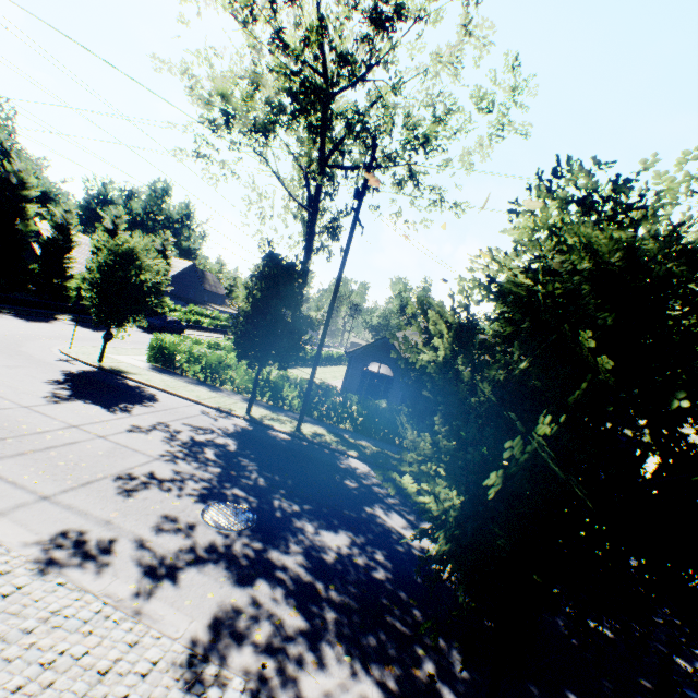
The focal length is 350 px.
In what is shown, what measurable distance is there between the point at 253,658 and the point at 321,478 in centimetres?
614

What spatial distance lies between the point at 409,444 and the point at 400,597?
4.53 meters

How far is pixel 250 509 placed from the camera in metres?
7.79

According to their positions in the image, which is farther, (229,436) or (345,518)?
(229,436)

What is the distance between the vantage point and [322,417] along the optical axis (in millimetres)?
16812

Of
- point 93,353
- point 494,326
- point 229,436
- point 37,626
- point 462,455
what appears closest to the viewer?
point 462,455

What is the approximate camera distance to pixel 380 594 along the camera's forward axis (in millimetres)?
6246

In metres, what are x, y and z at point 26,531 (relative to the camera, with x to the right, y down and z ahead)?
(-5.04, 2.86, 5.46)

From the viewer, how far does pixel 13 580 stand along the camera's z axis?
4578mm

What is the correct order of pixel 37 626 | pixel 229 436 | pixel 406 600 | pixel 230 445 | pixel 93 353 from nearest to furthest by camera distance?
pixel 37 626, pixel 406 600, pixel 230 445, pixel 229 436, pixel 93 353

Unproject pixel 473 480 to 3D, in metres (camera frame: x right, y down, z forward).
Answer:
(1.16, 1.22, 3.25)

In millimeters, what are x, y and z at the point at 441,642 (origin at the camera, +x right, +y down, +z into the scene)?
(1466, 4675, 5551)

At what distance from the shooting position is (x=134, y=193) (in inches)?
3078

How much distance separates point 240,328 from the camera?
49.4 feet

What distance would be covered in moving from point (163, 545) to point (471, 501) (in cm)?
544

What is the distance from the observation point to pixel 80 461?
7.86 m

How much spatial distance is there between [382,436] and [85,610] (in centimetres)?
1390

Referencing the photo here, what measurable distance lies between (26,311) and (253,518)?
28.7m

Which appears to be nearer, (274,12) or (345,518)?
(345,518)

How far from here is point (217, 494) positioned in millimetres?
8047

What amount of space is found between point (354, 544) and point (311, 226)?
1677 cm

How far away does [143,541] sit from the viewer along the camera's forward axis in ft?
19.5

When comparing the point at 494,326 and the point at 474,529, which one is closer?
the point at 474,529
